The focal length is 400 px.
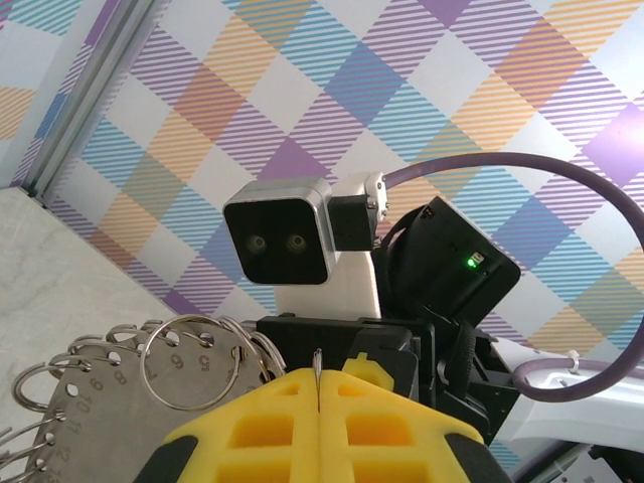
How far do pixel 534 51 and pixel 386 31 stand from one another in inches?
8.30

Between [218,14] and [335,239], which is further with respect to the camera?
[218,14]

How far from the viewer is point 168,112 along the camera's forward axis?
0.65 meters

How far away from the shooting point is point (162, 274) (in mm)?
727

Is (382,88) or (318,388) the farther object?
(382,88)

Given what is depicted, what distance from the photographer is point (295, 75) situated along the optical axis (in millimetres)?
605

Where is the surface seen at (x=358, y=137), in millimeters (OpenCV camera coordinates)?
(66, -165, 618)

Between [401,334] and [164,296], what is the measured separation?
26.29 inches

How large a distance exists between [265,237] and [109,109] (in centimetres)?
62.8

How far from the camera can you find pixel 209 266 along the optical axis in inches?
27.98

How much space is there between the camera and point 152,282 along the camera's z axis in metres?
0.73

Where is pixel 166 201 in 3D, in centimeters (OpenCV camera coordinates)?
(-26.2, -7.2, 68.9)

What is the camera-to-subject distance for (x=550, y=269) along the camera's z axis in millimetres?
634

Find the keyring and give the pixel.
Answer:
[147, 366]

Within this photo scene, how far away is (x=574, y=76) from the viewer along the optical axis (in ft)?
1.83

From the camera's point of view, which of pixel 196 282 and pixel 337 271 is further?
pixel 196 282

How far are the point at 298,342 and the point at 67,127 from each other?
662 mm

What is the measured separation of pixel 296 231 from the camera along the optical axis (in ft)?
0.53
